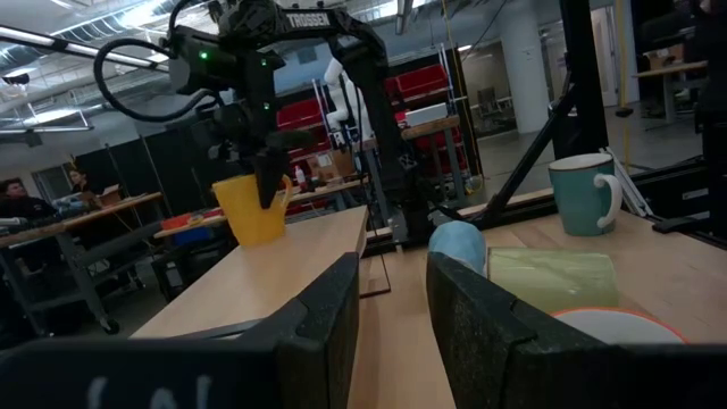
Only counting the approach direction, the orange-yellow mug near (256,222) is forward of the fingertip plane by 381 mm.
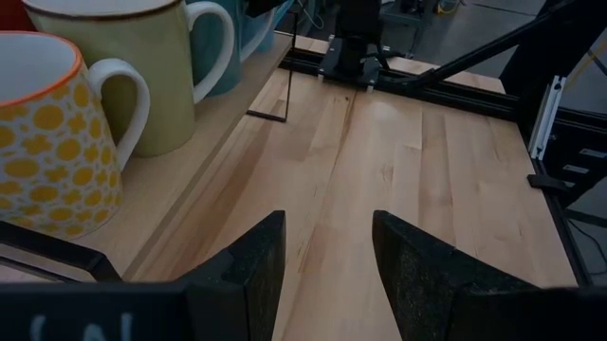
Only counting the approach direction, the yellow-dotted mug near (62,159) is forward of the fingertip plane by 55 mm.
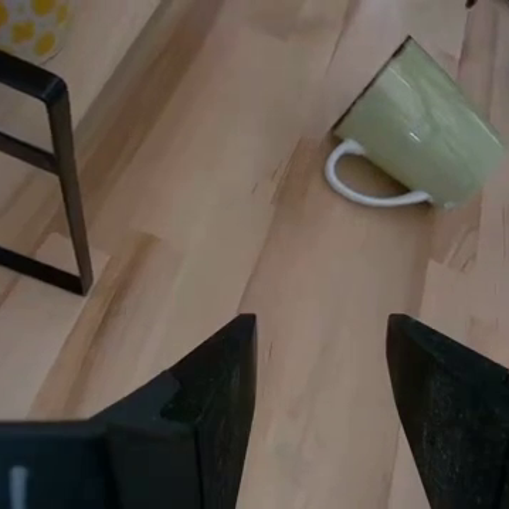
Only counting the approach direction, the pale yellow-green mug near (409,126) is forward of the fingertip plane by 268 mm.
